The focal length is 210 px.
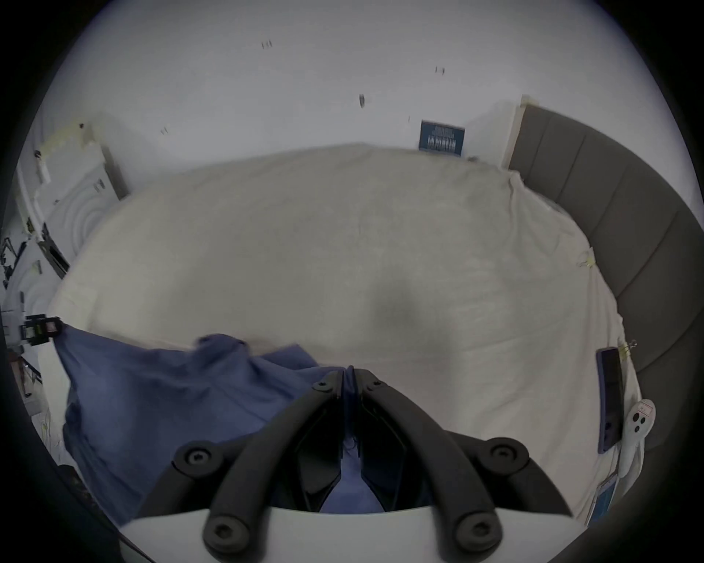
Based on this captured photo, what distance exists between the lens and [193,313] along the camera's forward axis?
22.8cm

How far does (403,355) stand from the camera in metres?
0.20

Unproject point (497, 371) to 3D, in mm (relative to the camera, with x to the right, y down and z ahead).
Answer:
(156, 96, 175)

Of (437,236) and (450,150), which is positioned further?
(450,150)

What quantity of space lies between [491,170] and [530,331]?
602mm

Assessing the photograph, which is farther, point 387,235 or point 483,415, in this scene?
point 387,235

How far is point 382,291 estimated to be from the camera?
246 mm

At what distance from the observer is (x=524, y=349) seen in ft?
0.60

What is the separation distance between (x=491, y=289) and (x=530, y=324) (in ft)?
0.24

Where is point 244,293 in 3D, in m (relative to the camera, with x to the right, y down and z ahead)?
(-0.140, 0.015, 0.247)

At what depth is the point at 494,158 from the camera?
2.111 ft

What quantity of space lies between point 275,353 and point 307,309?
0.06 metres

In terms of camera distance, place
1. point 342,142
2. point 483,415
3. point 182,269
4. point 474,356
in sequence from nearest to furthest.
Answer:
1. point 483,415
2. point 474,356
3. point 182,269
4. point 342,142

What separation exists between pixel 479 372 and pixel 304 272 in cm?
23.9

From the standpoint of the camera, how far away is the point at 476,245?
0.29m

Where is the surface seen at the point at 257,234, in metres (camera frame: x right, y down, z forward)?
(-0.159, -0.081, 0.322)

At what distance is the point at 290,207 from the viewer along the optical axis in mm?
368

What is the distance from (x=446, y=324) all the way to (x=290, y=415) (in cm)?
19.8

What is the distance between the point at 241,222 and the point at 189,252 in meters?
0.12

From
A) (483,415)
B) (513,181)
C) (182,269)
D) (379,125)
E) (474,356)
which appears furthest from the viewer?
(379,125)

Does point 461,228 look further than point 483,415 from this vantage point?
Yes

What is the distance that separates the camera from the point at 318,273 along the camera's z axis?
0.27 meters

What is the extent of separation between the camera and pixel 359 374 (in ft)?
0.32
